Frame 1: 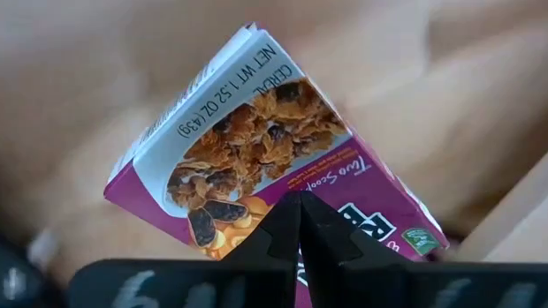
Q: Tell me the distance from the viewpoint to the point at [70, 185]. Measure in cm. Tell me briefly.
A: 13.6 centimetres from the camera.
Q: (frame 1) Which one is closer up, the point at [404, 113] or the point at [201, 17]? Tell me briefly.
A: It looks like the point at [201, 17] is nearer.
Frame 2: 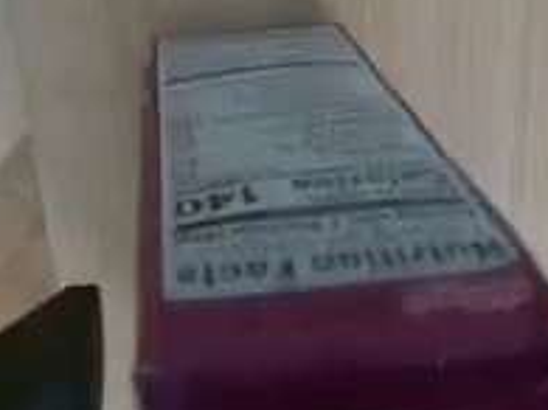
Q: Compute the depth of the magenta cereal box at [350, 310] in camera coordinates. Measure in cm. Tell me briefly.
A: It's roughly 8.4 centimetres from the lens.
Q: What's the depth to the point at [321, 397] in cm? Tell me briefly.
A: I'd say 8.1 centimetres.
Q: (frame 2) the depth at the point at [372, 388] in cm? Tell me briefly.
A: Around 8.1 centimetres.
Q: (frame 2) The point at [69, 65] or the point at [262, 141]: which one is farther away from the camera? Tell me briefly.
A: the point at [69, 65]
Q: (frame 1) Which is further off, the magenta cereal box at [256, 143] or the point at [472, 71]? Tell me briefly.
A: It would be the point at [472, 71].
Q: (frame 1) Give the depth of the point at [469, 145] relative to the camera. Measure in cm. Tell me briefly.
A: Roughly 14.7 centimetres from the viewpoint.
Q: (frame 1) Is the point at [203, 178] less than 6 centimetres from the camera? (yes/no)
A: No.
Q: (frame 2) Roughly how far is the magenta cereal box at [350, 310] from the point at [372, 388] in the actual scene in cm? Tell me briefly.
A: Around 0.7 centimetres.
